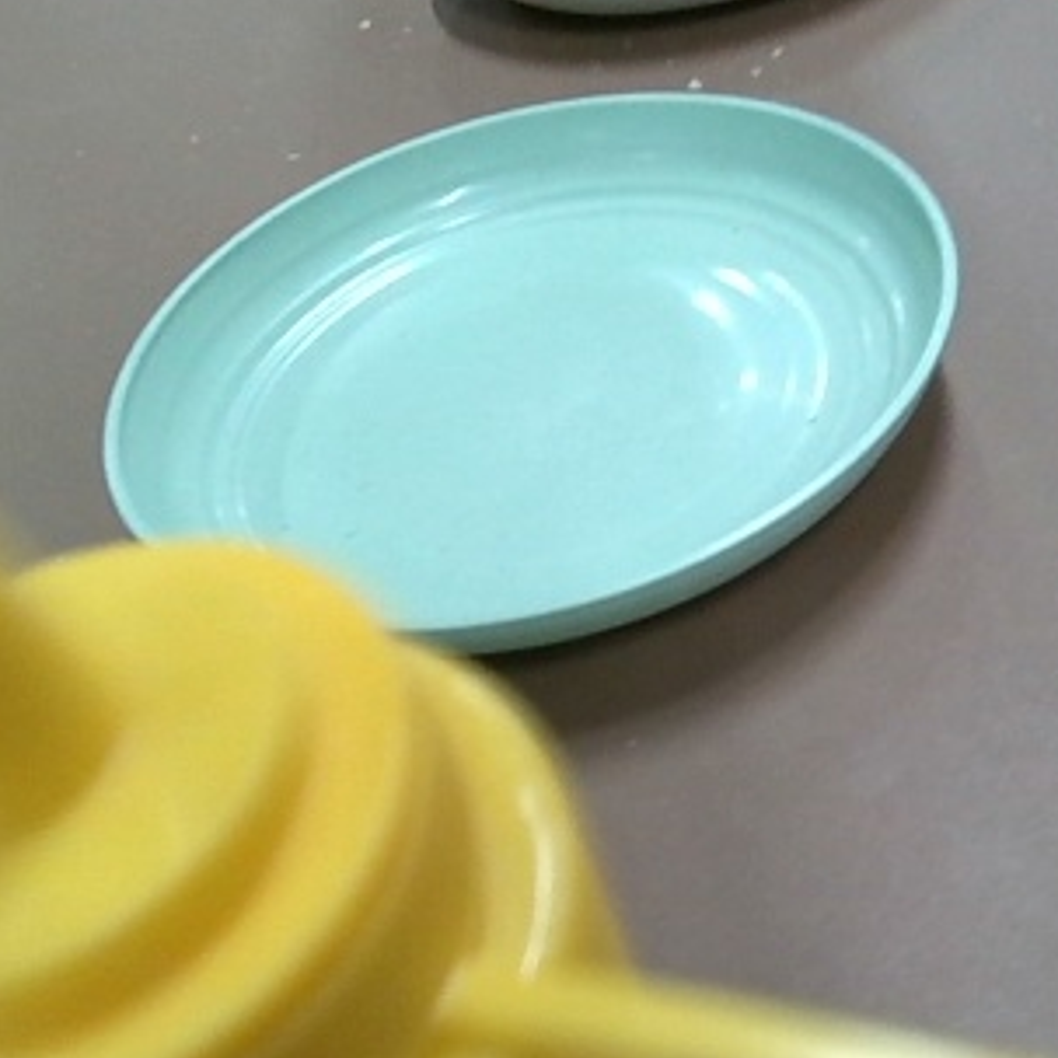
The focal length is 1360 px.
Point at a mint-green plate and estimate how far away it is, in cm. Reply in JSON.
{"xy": [549, 361], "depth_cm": 33.3}
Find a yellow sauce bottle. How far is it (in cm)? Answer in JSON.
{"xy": [99, 916], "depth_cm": 6.3}
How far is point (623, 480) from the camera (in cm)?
29.9
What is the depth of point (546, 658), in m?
0.276
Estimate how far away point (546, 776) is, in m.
0.074
